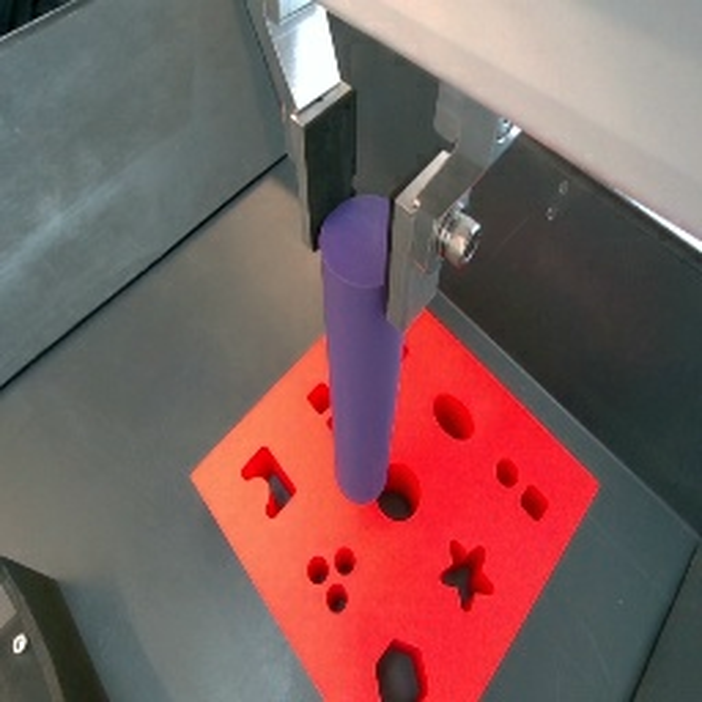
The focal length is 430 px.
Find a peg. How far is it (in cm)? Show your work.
Pixel: (357, 360)
Endpoints: (326, 352), (400, 346)
Size in the image = sqrt((400 - 326)**2 + (352 - 346)**2) = 74 px
Real size ~ 3.1 cm
Distance = focal length * real size / size in the image = 430 * 3.1 / 74 = 18.0 cm
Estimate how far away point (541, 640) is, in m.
0.330
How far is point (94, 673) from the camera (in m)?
0.321
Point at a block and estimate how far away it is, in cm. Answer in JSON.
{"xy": [522, 563], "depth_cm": 30.6}
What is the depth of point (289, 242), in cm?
50.0
